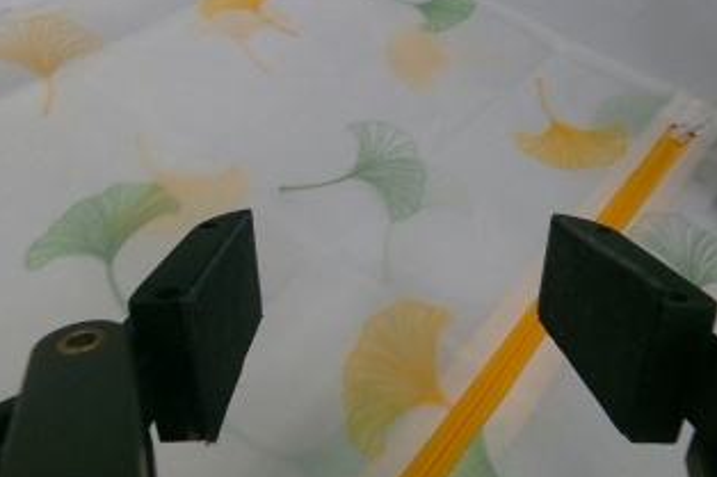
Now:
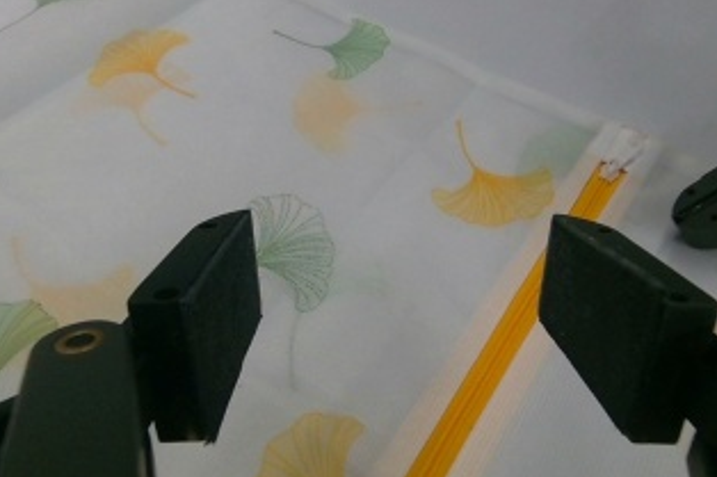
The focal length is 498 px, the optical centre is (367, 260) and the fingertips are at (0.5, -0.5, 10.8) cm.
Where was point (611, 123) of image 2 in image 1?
[682, 93]
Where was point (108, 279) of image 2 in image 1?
[221, 174]
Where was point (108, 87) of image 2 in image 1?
[217, 20]
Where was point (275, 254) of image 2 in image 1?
[372, 170]
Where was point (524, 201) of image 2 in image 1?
[598, 152]
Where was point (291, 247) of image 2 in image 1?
[386, 166]
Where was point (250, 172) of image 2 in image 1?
[346, 102]
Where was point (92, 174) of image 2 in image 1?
[204, 89]
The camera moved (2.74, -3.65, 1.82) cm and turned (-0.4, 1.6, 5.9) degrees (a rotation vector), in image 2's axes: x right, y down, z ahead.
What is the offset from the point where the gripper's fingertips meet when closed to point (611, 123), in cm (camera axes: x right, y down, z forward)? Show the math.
Match in image 1: (682, 93)
Lens distortion: small
Without the rotation = (682, 93) rotated by (0.4, -1.6, -5.9) degrees = (645, 62)
Disparity in y = 62 - 123 = -61 px
Pixels from centre = 62 - 260 = -198 px
Depth = (focal length * move down - pixels from centre * move ahead) / disparity = (498 * (-3.65) - (-198) * 1.82) / (-61) = (-1817.7 - (-360.36)) / (-61) = -1457.34 / (-61) = 23.9 cm
Right of the camera ≈ 11.8 cm
Down from the camera ≈ -6.7 cm
Offset = (right, down, depth) - fingertips = (11.8, -6.7, 23.9) - (0.5, -0.5, 10.8) = (11.3, -6.2, 13.1) cm
Would closing now pinch that exact spot? no
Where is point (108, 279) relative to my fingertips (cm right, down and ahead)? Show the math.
Match in image 1: (221, 174)
Lens distortion: small
Without the rotation = (221, 174) rotated by (0.4, -1.6, -5.9) degrees = (197, 186)
Disparity in y = 186 - 279 = -93 px
Pixels from centre = 186 - 260 = -74 px
Depth = (focal length * move down - pixels from centre * move ahead) / disparity = (498 * (-3.65) - (-74) * 1.82) / (-93) = (-1817.7 - (-134.68)) / (-93) = -1683.02 / (-93) = 18.1 cm
Right of the camera = (x - centre x) * depth / focal length = (108 - 367) * 18.1 / 498 = -9.4 cm
Down from the camera = (y - centre y) * depth / focal length = (279 - 260) * 18.1 / 498 = 0.7 cm
Offset = (right, down, depth) - fingertips = (-9.4, 0.7, 18.1) - (0.5, -0.5, 10.8) = (-9.9, 1.2, 7.3) cm
Would closing now pinch that exact spot? no
